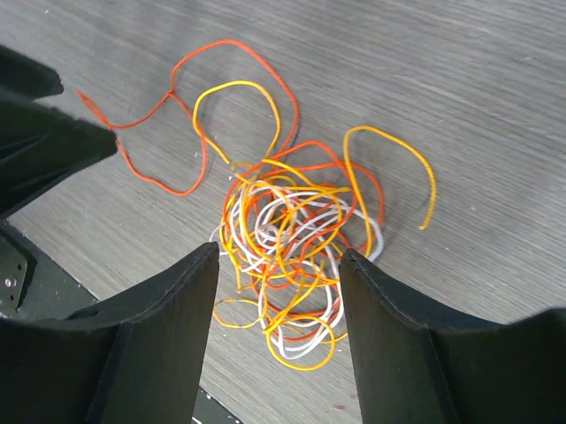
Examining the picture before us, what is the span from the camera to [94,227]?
0.316 metres

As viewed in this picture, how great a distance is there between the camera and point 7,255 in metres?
0.359

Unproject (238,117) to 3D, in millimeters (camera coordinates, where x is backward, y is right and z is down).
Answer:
(-245, -33, -67)

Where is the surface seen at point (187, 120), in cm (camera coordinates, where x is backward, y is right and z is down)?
(-26.2, -7.3, -6.9)

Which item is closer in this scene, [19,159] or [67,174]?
[19,159]

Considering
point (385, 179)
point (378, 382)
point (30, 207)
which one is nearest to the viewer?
point (378, 382)

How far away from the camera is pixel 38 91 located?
0.214 metres

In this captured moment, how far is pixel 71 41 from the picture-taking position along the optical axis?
0.981ft

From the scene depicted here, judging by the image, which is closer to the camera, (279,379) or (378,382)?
(378,382)

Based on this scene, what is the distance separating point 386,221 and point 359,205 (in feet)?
0.064

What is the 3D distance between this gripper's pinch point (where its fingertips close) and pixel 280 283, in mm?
104

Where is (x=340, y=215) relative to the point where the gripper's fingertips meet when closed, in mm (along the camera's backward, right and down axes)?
(-71, 38, -16)

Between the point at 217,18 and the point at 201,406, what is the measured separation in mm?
307

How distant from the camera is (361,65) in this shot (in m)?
0.209

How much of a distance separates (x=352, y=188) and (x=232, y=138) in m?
0.094

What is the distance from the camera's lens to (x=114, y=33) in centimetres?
27.9

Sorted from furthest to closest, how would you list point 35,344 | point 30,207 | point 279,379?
point 30,207, point 279,379, point 35,344

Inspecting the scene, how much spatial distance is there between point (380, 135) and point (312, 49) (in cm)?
7.0

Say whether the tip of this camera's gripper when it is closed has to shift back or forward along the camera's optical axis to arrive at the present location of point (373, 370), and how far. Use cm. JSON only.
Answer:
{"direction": "back", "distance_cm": 5.6}

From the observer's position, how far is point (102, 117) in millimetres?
295

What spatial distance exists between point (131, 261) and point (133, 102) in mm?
136

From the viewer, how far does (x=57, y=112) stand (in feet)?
0.505

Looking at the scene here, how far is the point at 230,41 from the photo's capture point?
24.0 cm

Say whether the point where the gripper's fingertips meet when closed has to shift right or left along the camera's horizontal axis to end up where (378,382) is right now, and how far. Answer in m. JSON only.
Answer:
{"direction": "right", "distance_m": 0.027}

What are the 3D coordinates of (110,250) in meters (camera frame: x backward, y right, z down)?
(-0.312, -0.158, 0.035)

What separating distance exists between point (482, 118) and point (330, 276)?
0.428ft

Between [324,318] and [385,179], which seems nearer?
[385,179]
